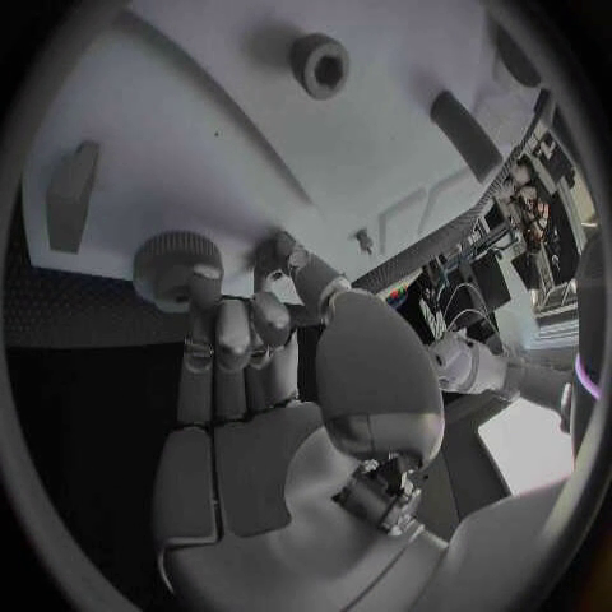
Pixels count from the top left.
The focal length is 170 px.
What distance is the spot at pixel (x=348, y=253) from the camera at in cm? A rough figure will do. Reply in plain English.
Depth: 20 centimetres.
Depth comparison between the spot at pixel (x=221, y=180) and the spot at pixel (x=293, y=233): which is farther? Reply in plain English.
The more distant is the spot at pixel (x=293, y=233).
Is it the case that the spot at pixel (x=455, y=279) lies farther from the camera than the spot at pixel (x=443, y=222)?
Yes
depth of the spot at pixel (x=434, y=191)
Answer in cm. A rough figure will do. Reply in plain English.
13 centimetres, roughly.
